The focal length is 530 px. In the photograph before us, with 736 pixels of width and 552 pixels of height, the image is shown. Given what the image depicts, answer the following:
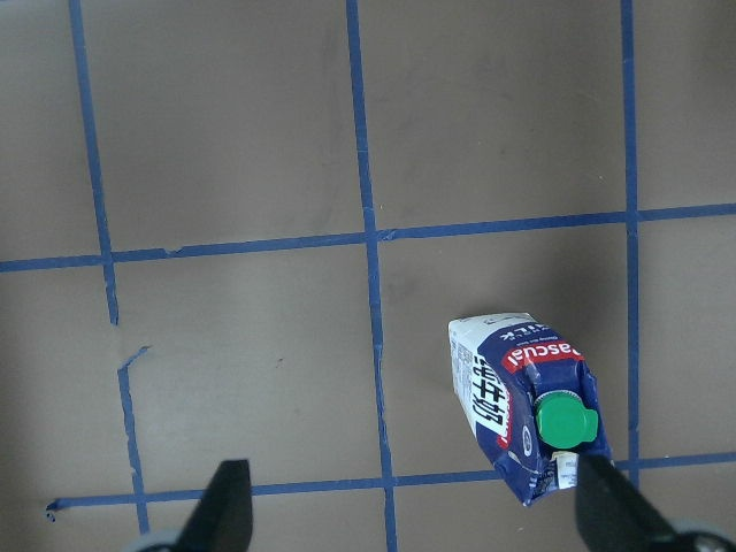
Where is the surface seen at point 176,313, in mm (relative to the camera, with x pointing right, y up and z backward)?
(-182, -35, -502)

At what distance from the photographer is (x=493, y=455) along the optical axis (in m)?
0.366

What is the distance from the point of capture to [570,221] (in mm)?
485

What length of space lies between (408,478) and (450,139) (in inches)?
12.73

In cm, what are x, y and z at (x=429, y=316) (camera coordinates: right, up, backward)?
(5.5, -3.8, -49.9)

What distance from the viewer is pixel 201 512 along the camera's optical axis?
118 mm

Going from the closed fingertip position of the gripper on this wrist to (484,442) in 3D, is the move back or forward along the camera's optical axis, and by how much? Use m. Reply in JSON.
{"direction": "forward", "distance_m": 0.224}

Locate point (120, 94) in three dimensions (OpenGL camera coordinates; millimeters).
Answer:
(-223, 162, -476)

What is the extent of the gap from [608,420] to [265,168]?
0.400 meters

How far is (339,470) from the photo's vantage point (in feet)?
1.705

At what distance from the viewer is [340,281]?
495 millimetres

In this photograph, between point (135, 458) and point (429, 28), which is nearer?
point (429, 28)

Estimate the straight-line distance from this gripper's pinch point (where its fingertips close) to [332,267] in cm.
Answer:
34.3

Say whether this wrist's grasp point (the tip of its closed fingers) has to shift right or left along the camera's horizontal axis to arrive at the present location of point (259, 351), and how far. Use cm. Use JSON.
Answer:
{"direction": "left", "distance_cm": 11.7}

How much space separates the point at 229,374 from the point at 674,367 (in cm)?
42.0

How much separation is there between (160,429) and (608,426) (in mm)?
431

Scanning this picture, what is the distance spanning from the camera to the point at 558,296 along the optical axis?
494 millimetres

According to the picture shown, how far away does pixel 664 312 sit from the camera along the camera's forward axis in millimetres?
495

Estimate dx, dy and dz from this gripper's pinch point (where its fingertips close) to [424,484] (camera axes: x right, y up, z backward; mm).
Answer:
(41, -145, -360)

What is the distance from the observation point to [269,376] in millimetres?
508

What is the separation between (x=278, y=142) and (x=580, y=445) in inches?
13.50

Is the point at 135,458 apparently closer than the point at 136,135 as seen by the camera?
No

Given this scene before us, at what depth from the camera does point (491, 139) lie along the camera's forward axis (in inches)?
18.77

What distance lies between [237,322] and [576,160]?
0.343 meters
